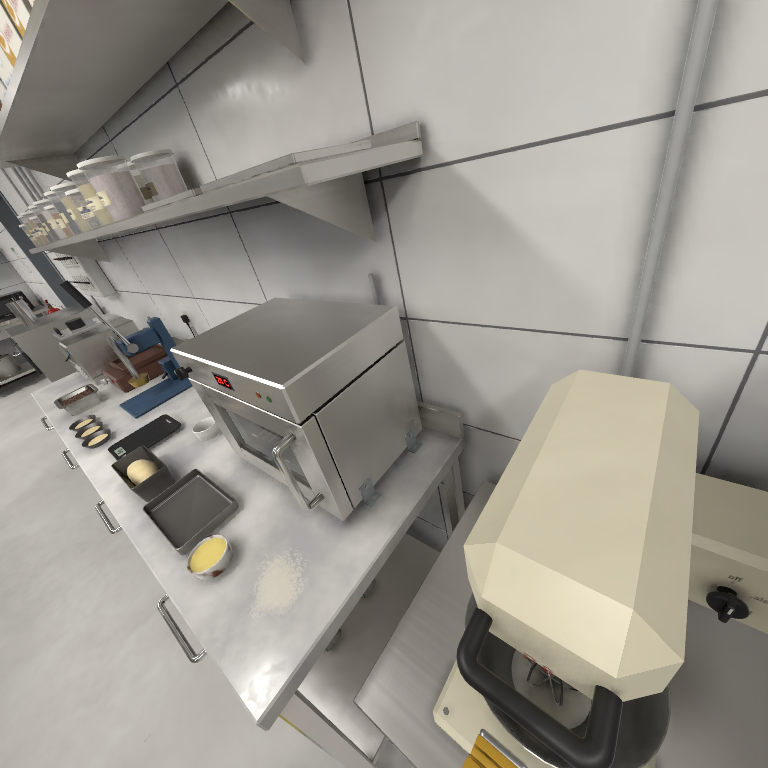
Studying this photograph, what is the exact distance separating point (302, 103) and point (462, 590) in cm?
106.0

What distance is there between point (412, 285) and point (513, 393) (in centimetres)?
33.4

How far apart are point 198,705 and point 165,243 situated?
72.15 inches

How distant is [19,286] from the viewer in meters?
4.961

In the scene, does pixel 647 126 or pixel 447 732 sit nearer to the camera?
pixel 647 126

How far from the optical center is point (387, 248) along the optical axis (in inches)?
29.34

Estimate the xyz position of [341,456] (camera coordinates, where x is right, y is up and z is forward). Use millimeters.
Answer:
(-90, -153, 708)

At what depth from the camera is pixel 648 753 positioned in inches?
14.86

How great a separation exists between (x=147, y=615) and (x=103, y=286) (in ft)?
6.493

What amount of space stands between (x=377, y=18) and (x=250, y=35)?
0.316 m

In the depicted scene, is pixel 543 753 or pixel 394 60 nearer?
pixel 543 753

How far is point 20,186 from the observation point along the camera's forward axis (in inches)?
89.87

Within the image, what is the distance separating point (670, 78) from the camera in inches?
15.06

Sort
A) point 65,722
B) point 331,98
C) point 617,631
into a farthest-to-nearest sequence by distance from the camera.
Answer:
1. point 65,722
2. point 331,98
3. point 617,631

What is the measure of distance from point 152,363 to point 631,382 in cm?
196.5

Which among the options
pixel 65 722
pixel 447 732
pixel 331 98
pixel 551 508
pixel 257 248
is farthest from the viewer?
pixel 65 722

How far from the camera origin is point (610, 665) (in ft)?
0.789

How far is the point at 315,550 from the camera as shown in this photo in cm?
73.0

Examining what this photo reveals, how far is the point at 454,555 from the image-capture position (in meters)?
0.778

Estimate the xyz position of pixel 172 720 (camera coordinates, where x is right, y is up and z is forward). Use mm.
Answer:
(-791, -1259, 1254)

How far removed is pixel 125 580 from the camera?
1798 mm

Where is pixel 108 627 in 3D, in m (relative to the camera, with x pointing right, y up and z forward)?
(-1.317, -1.164, 1.602)

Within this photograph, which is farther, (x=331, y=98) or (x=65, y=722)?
(x=65, y=722)
